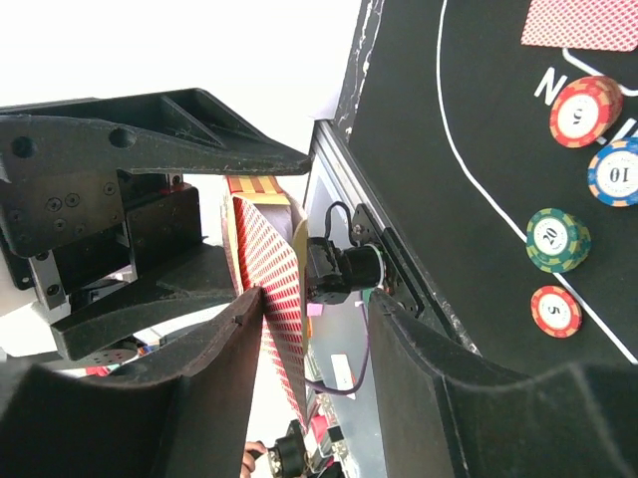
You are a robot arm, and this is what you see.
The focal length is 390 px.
[request] Report the depth value at the spot at pixel <564, 134>.
a. 115 mm
b. 174 mm
c. 262 mm
[reply] c
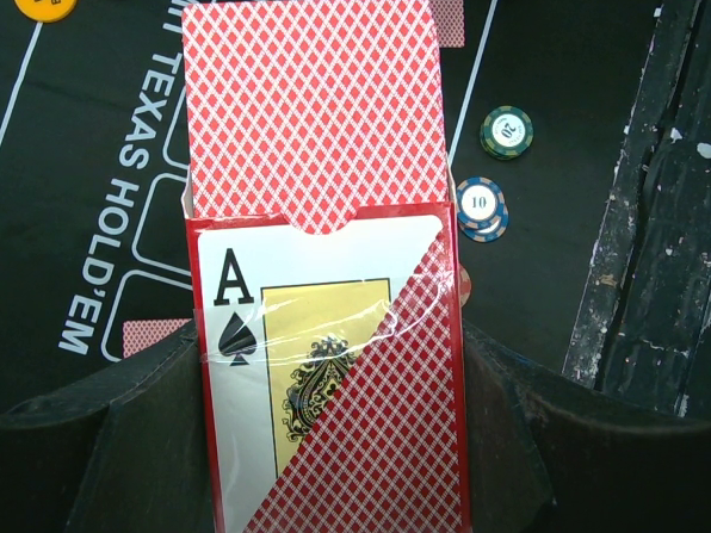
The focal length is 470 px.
[request] Report the depth value at the spot at pixel <59, 2>.
a. 217 mm
b. 358 mm
c. 131 mm
d. 592 mm
[reply] b
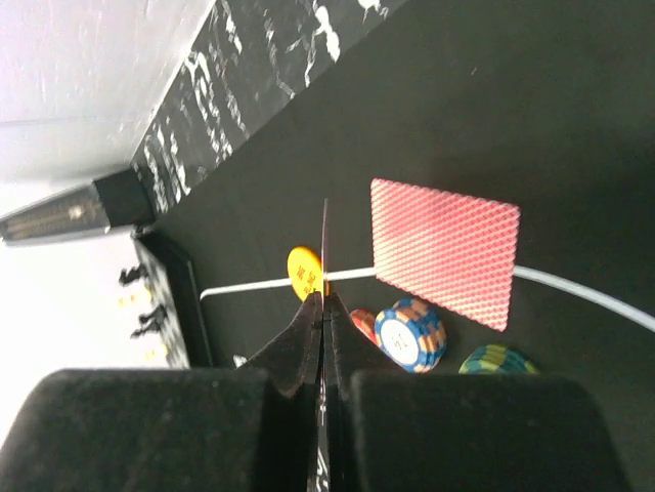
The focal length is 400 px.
[request] Report the depth value at the spot at pixel <55, 32>.
a. 301 mm
b. 652 mm
c. 139 mm
d. 64 mm
[reply] a
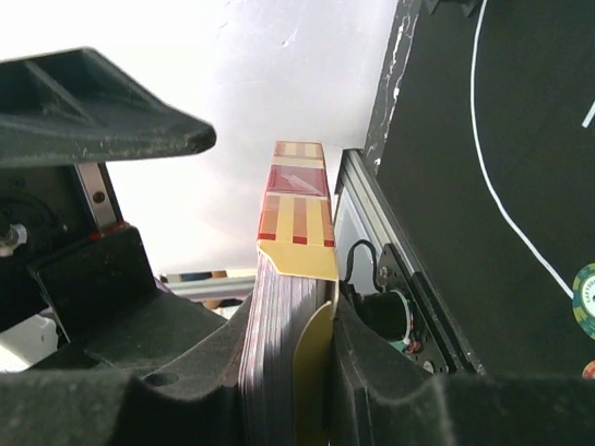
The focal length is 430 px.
[request] Report the depth value at the spot at pixel <397, 248>.
a. 558 mm
b. 306 mm
c. 168 mm
d. 92 mm
[reply] a
